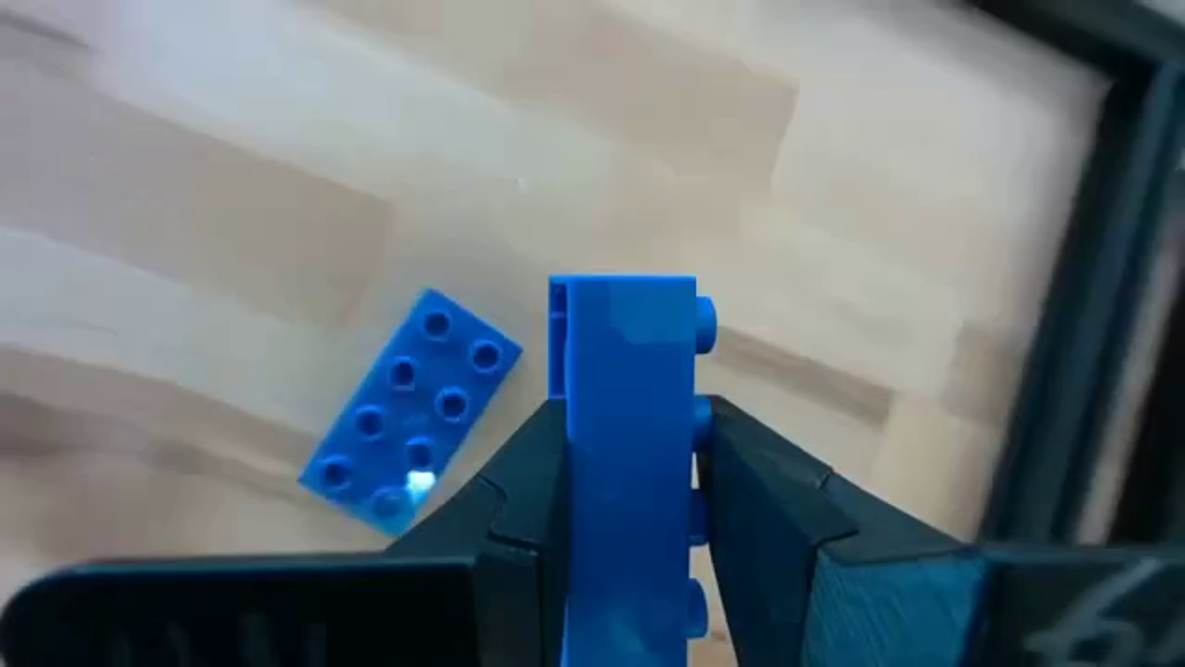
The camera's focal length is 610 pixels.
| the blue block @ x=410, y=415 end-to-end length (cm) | 6.4 |
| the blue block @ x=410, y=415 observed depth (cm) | 16.8 |
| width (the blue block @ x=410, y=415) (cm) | 3.2 |
